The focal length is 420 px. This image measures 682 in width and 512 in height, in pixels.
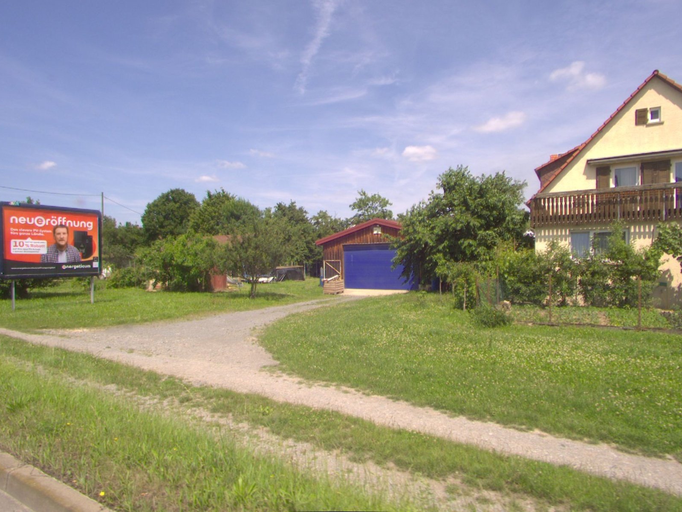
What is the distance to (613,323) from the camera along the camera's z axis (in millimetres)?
12825

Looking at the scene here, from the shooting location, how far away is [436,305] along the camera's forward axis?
16095mm

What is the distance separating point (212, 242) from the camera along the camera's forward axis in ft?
69.9

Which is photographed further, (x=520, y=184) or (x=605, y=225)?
(x=520, y=184)

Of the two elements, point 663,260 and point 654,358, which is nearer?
point 654,358

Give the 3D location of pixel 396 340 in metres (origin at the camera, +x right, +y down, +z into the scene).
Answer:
(1.26, 1.84, 9.47)

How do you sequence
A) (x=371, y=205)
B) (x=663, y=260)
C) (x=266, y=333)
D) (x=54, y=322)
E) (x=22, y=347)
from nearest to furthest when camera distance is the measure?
(x=22, y=347)
(x=266, y=333)
(x=54, y=322)
(x=663, y=260)
(x=371, y=205)

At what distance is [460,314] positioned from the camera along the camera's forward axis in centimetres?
1348

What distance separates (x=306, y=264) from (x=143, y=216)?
28451 millimetres

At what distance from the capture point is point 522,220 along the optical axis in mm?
21275

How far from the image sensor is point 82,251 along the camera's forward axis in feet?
59.8

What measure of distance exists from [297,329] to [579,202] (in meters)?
12.9

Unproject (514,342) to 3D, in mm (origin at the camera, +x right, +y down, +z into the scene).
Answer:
(3746, 1798, 9044)

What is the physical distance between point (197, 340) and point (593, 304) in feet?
47.0

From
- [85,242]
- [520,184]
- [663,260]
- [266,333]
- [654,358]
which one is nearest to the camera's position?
[654,358]

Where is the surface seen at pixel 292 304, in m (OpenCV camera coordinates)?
(-2.47, 2.37, 21.28)

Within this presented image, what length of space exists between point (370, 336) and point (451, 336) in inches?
74.8

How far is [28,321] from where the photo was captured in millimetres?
13273

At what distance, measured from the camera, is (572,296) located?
52.1ft

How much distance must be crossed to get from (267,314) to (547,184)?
13.9 m

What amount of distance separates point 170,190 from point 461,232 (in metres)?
53.3

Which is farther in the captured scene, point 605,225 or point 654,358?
point 605,225

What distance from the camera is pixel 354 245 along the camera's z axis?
104 feet
